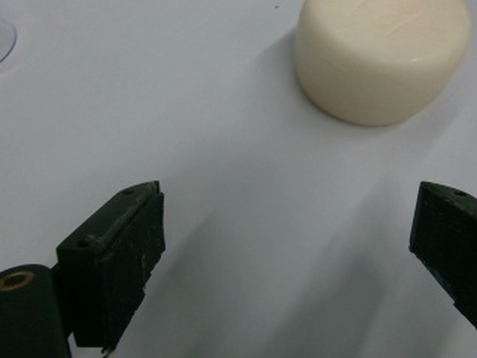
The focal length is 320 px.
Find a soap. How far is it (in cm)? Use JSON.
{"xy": [380, 58], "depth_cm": 10.9}
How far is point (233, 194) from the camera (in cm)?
12.9
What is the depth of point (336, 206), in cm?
12.8
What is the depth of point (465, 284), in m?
0.075
